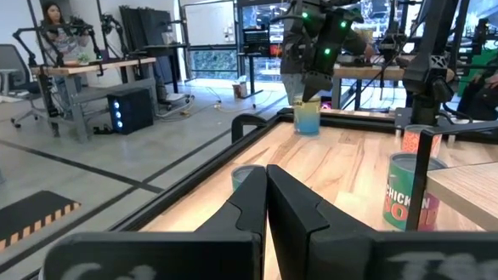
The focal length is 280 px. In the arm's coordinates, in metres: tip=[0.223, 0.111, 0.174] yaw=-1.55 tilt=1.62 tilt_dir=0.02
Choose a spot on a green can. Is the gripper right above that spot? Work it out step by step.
Green can: pixel (403, 160)
Going straight down, the gripper lands: below the image
Gap right in the image ≈ 0.206 m
Gap up in the image ≈ 0.241 m
Image right, in the arm's axes = (cos(yaw), sin(yaw)) = (cos(-1.55), sin(-1.55)) = (0.021, -1.000)
Image up, in the arm's axes = (-sin(yaw), cos(yaw)) = (1.000, 0.021)
Move = gap right × image right + gap up × image up = 0.206 × (0.021, -1.000) + 0.241 × (1.000, 0.021) = (0.245, -0.201) m
Goal = tip + move = (0.223, 0.111) + (0.245, -0.201) = (0.468, -0.090) m
Distance to move = √(0.245² + (-0.201)²) = 0.317 m
Lined up (within 0.02 m)? 0.317 ≥ 0.02, so no
